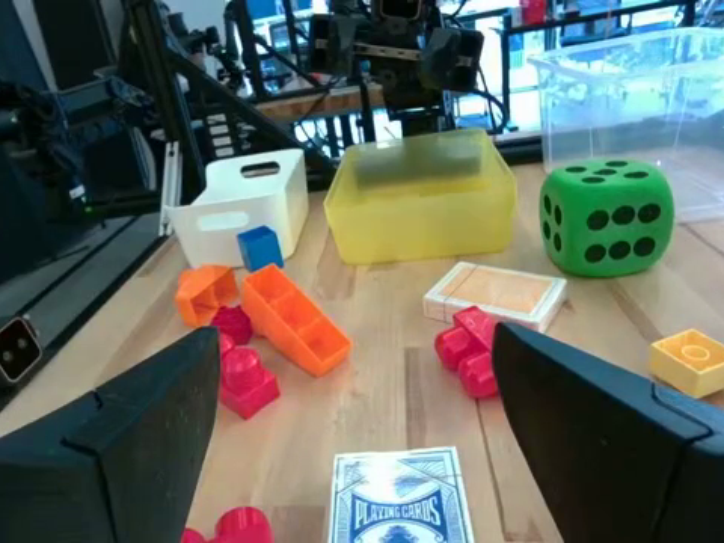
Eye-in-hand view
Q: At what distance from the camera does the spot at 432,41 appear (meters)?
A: 0.498 meters or so.
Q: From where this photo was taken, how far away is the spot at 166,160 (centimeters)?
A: Its depth is about 71.5 centimeters.
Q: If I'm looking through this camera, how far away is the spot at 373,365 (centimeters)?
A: Depth: 36.1 centimeters.
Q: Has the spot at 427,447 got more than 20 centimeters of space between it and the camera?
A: yes
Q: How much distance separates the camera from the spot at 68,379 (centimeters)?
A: Estimated at 39.3 centimeters.
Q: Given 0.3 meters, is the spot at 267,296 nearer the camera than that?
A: no
